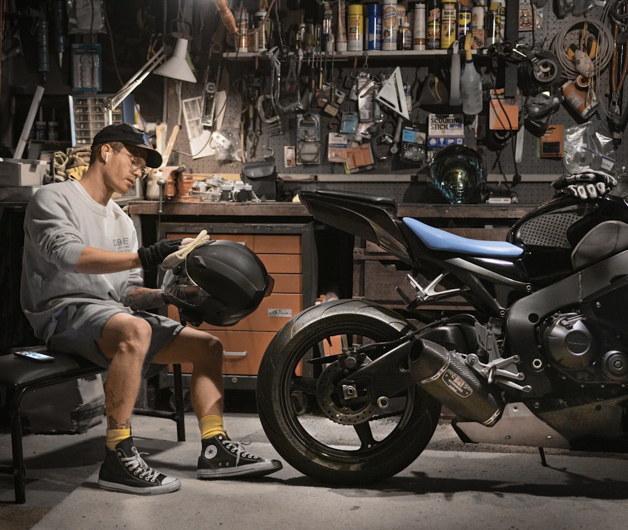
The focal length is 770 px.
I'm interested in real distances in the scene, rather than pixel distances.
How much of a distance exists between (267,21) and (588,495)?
2.96 metres

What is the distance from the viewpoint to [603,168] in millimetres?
4203

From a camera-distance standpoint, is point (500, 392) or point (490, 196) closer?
point (500, 392)

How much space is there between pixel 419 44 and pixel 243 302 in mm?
2189

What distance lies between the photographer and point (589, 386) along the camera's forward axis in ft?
7.87

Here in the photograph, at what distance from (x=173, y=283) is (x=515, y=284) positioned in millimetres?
1133

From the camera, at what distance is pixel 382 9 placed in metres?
4.20

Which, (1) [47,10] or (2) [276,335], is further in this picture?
(1) [47,10]

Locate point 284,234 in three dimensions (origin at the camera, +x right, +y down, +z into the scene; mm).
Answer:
(-138, -142, 3568)

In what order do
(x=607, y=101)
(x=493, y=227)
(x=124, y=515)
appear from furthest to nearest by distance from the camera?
1. (x=607, y=101)
2. (x=493, y=227)
3. (x=124, y=515)

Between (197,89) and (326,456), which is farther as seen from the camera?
(197,89)

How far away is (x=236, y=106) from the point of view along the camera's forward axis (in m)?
4.37

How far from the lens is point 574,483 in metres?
2.66

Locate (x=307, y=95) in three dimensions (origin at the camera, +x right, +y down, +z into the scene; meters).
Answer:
(-0.04, -0.95, 4.32)

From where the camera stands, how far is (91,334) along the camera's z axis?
261 centimetres

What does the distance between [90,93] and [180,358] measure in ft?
7.00

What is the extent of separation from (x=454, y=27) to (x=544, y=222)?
6.62 feet

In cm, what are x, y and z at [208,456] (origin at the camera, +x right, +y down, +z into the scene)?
(-37, 68, 272)

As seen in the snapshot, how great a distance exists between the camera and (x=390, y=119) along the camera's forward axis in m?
4.32

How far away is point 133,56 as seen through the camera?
4375 mm

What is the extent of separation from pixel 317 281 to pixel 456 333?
143 cm

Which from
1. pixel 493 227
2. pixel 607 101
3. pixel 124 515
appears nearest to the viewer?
pixel 124 515

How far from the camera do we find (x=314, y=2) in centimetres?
427
